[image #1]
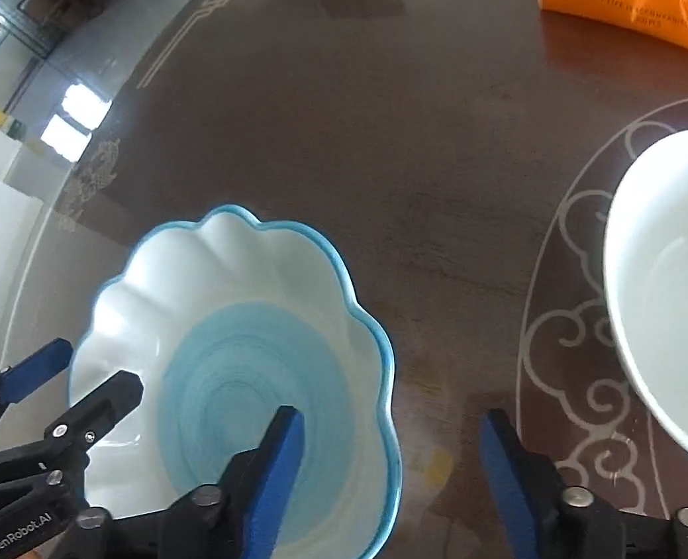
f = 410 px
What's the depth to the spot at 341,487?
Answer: 14.8 cm from the camera.
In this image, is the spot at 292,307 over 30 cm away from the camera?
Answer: nope
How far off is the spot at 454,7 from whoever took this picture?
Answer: The spot at 454,7 sits about 22.9 cm away.
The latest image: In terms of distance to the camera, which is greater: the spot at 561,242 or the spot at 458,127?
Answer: The spot at 458,127 is farther.
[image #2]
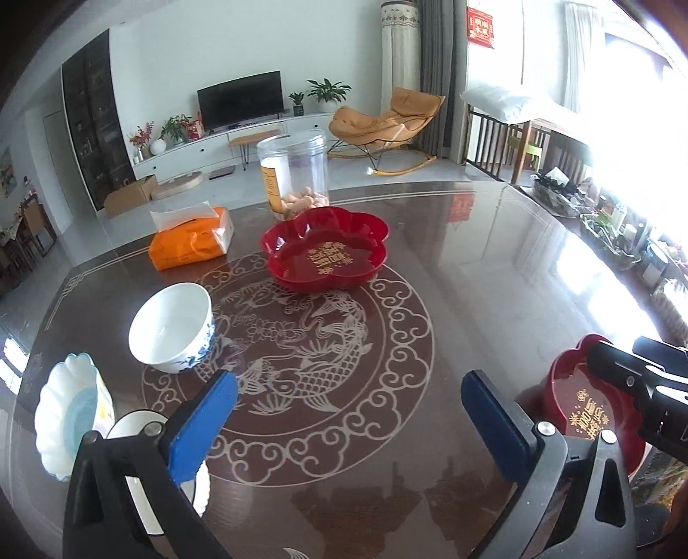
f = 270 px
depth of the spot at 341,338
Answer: Around 28.7 cm.
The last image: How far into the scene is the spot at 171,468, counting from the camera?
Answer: It's 5.0 cm away.
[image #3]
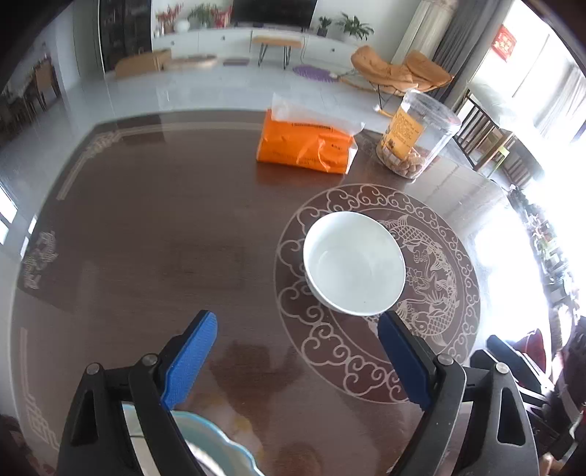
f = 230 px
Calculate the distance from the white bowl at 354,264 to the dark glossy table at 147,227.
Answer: Roughly 26.5 cm.
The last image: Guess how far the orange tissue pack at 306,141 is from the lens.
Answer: Depth: 30.0 cm.
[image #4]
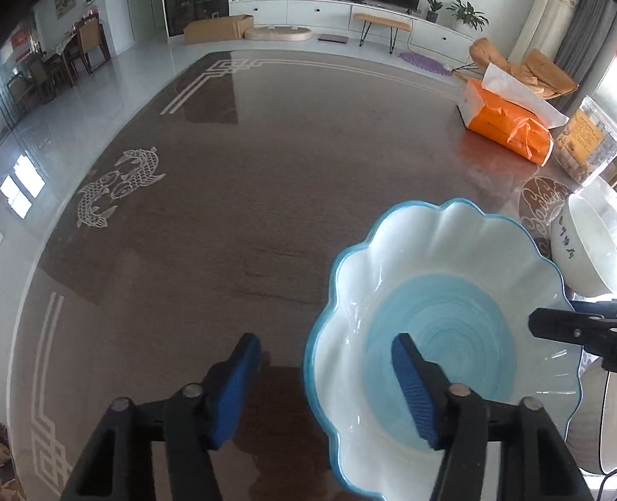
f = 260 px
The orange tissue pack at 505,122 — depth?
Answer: About 24.2 cm from the camera.
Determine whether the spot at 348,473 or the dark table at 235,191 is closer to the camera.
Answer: Going with the spot at 348,473.
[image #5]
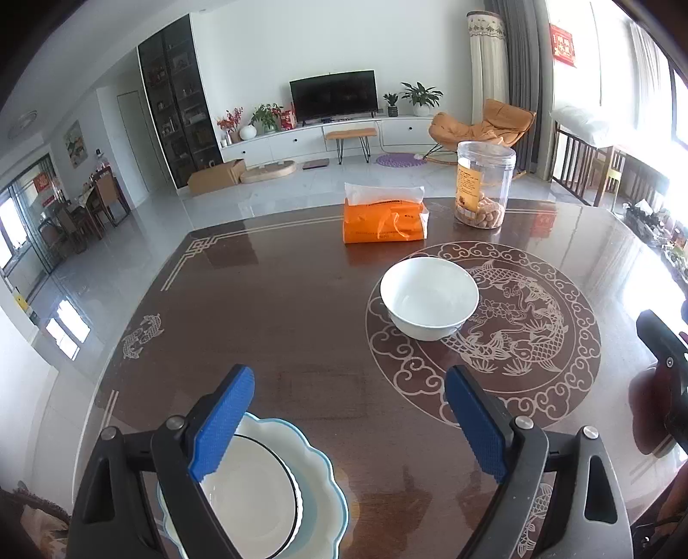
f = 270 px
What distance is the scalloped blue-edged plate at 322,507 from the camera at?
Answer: Its depth is about 15.5 cm.
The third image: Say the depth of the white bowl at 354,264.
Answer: 25.6 cm, roughly.
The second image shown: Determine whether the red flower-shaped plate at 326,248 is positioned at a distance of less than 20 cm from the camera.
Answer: nope
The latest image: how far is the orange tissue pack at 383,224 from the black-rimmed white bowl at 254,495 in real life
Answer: It's about 41.8 cm.
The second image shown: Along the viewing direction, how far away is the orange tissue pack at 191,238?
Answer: Looks like 37.2 cm.
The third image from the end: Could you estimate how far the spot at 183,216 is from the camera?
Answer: The depth is 26.2 cm.
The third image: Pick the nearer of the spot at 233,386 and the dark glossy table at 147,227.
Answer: The nearer one is the spot at 233,386.
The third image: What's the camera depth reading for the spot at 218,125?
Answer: It's 35.6 cm away.
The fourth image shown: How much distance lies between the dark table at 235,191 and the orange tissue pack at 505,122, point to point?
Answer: Estimated: 33.6 cm.
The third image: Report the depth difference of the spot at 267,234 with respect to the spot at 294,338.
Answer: It's 4.8 cm deeper.
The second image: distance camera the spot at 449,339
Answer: It's 28.0 cm away.
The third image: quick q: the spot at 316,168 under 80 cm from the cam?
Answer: yep
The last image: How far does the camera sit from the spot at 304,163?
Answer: Looks like 249.1 cm.
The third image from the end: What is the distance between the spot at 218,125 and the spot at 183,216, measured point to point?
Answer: The distance is about 21.3 cm.
